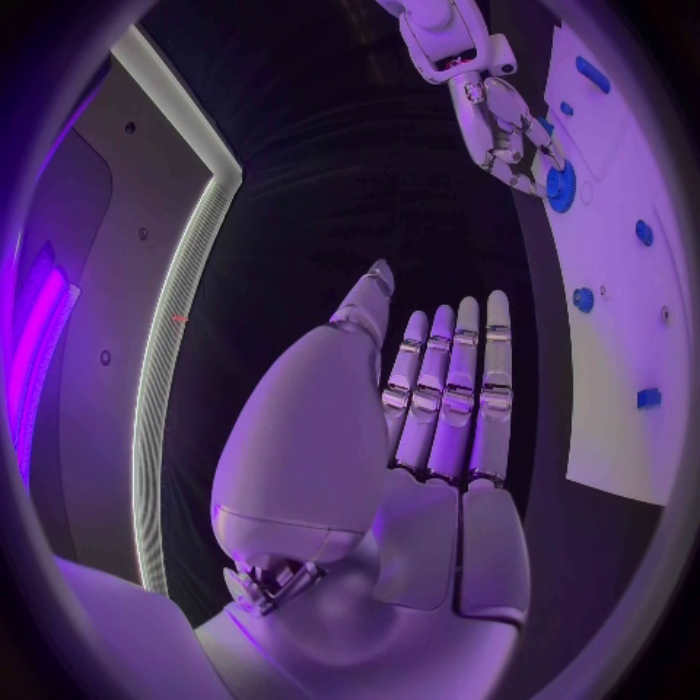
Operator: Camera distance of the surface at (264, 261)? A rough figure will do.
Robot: It's about 35 inches away.
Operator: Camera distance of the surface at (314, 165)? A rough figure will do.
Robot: It's about 39 inches away.
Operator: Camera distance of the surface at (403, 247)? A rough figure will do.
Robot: It's about 28 inches away.
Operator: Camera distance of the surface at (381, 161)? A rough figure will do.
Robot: It's about 34 inches away.
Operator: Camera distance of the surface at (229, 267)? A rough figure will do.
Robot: It's about 39 inches away.
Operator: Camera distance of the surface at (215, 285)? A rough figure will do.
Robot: It's about 39 inches away.
